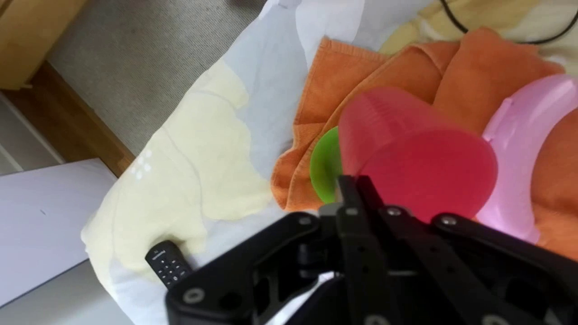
Prompt: Checking: how far is point 127,191 from my camera right now in cm?
Response: Approximately 52.6 centimeters.

Prompt: What is the true 3D distance from the cup located at 429,171 to point 263,30 in cm?
Response: Best guess: 37.0 centimeters.

Prompt: Depth estimate for the cup located at 429,171, please. Answer in cm.
Response: Close to 17.5 centimeters.

